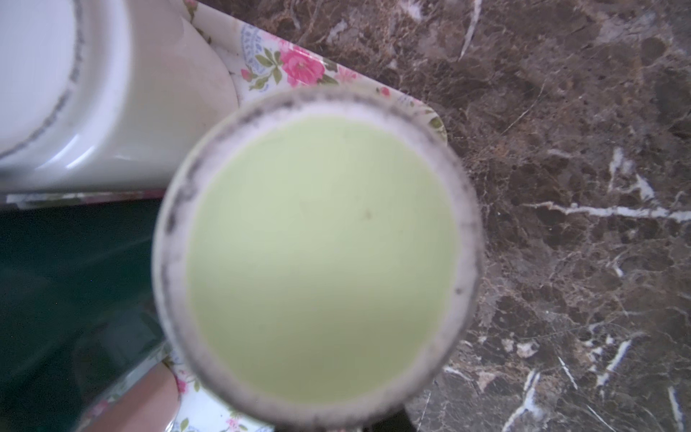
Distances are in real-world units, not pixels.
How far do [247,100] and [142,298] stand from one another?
4.13 inches

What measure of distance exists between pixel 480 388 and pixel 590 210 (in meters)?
0.140

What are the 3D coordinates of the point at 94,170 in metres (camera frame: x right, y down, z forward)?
(-0.077, -0.013, 0.074)

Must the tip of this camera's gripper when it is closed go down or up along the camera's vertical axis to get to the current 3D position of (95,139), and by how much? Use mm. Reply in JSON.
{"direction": "up", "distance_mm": 70}

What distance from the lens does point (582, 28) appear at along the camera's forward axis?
15.0cm

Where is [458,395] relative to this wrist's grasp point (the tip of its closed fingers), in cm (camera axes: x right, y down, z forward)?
(8.3, 7.2, 8.0)

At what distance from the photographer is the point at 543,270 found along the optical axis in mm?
168

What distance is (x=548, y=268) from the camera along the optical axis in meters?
0.168

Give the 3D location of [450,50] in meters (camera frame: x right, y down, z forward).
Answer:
(0.064, -0.093, 0.147)

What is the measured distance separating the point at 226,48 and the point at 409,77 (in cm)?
10.6

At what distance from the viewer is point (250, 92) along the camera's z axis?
138 mm

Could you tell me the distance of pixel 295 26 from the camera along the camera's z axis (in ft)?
0.455

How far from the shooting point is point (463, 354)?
0.171 m

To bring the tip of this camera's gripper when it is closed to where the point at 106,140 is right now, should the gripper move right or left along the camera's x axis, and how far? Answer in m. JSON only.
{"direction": "left", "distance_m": 0.067}

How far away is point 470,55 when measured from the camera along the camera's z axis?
0.148 m

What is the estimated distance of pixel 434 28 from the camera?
14.5cm

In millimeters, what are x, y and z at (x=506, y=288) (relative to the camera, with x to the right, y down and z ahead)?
(112, 48, 167)

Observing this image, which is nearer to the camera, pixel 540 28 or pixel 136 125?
pixel 136 125

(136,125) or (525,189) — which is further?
(525,189)

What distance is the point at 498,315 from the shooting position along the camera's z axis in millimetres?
169

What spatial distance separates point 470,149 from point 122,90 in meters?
0.167

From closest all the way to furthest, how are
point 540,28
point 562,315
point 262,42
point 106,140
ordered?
point 106,140 → point 262,42 → point 540,28 → point 562,315

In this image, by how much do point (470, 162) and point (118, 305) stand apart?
0.603 feet

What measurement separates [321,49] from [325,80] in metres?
0.020

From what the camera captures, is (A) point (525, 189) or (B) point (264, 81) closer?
(B) point (264, 81)

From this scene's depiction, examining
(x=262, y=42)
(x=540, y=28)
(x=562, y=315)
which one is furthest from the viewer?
(x=562, y=315)

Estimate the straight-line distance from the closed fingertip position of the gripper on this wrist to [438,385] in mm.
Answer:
121
